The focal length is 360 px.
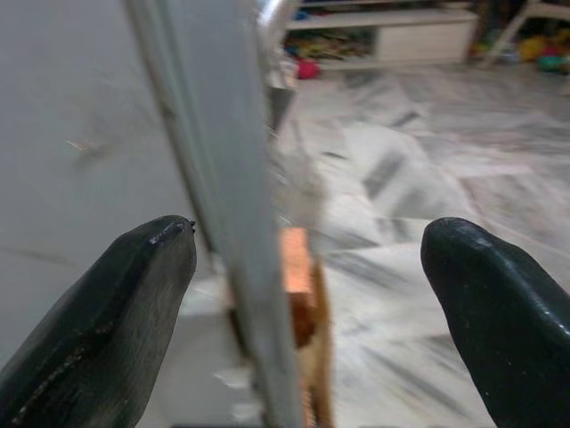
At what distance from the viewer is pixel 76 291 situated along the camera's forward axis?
0.064 metres

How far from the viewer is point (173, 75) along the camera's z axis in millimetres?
127

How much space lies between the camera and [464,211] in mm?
1211

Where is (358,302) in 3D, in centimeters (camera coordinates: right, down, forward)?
(19.6, 23.7, 97.4)

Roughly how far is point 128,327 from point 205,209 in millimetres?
112

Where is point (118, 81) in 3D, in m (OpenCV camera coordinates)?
(-0.058, -0.046, 0.125)

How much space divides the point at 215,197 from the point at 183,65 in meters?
0.062

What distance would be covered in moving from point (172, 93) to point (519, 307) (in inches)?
4.86

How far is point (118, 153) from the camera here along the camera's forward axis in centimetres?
14.1

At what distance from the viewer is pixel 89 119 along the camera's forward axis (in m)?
0.129

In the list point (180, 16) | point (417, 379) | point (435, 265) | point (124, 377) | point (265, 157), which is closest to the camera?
point (124, 377)

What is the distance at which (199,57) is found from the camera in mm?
126

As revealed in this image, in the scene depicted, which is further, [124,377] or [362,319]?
[362,319]

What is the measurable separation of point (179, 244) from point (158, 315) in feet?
0.061

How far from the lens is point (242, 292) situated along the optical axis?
229 millimetres

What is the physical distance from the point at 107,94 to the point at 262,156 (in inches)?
2.58

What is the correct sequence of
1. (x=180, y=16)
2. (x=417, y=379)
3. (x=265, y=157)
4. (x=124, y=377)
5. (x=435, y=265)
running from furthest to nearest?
(x=417, y=379)
(x=265, y=157)
(x=180, y=16)
(x=435, y=265)
(x=124, y=377)

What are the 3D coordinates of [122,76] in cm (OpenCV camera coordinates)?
(-5.6, -4.8, 12.4)

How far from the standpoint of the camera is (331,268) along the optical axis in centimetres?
105.6

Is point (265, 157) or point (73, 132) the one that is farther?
point (265, 157)

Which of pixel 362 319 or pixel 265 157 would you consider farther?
pixel 362 319

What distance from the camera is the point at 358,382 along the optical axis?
843 millimetres

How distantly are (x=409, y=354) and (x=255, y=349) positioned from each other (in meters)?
0.712
